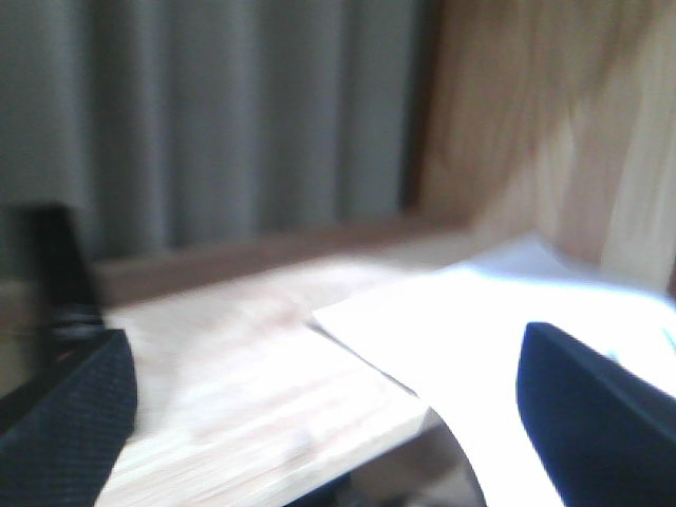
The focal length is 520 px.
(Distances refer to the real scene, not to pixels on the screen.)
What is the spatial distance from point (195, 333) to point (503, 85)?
1.458 ft

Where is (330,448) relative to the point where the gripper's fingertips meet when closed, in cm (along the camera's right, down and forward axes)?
(0.1, 7.9, 14.5)

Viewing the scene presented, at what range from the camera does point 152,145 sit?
1.817ft

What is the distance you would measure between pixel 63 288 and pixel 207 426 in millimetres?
103

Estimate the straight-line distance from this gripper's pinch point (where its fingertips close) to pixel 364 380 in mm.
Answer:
207

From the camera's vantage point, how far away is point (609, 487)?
8.7 cm

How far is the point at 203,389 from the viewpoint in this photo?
304 mm

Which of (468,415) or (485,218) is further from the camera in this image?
(485,218)

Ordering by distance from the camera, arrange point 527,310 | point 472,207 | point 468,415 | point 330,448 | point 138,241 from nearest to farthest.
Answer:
point 330,448
point 468,415
point 527,310
point 138,241
point 472,207

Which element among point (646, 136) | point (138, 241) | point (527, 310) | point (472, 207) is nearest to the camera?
point (527, 310)

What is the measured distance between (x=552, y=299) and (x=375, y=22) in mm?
415

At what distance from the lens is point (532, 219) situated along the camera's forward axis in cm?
58.4

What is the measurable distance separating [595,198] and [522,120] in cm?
11.7

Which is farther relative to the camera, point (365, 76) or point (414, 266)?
point (365, 76)

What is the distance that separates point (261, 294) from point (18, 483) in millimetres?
347

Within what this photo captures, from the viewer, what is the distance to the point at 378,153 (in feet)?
2.49

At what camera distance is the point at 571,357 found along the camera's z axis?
102 millimetres

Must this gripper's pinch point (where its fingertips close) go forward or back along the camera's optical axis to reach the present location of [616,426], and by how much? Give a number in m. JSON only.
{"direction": "back", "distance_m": 0.036}

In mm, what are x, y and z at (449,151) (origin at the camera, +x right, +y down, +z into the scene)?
(156, -101, 670)

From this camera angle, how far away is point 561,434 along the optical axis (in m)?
0.10

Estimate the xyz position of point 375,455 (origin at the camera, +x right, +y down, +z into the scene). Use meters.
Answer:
(0.026, 0.118, 0.278)

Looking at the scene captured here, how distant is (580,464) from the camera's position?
0.10 metres

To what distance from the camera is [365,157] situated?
74.8cm

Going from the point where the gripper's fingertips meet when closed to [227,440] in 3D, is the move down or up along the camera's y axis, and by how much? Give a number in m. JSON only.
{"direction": "down", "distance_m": 0.075}

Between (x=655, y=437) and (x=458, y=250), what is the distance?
0.46m

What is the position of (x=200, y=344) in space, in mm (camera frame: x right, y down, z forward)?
(-83, 75, 348)

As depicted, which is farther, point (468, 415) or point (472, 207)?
point (472, 207)
